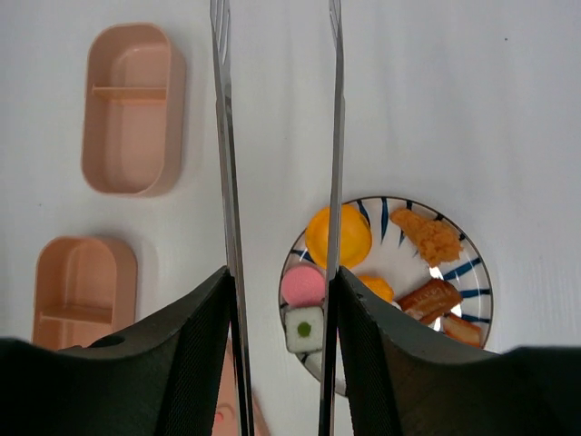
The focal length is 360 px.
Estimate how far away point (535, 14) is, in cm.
34.7
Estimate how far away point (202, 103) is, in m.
0.408
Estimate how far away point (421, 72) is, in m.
0.364
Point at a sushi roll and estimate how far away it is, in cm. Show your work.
Position in the image: (303, 322)
Opposite edges: (303, 308), (306, 351)
Apparent size = √((306 - 303)² + (351 - 308)²) = 43 px
True size ≈ 4.0 cm
Depth = focal length · true size / apparent size = 360 · 4.0 / 43 = 33.5 cm
